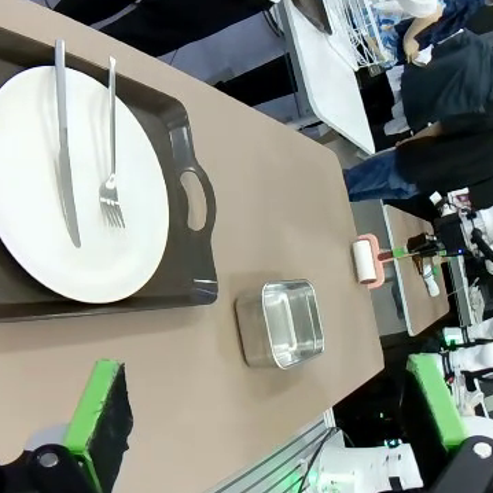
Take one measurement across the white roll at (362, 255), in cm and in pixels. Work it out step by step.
Real size ≈ 10.5 cm
Edge pixels: (360, 240), (368, 282)
Size in pixels = √((368 - 360)² + (282 - 240)²) = 43 px
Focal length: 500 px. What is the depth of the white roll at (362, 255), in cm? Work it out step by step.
Depth = focal length × real size / size in pixels = 500 × 10.5 / 43 = 122.1 cm
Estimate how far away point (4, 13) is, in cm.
46.1
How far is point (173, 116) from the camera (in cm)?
67.0
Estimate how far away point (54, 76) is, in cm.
48.3
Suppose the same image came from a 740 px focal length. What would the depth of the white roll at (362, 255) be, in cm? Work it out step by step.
Depth = focal length × real size / size in pixels = 740 × 10.5 / 43 = 180.7 cm
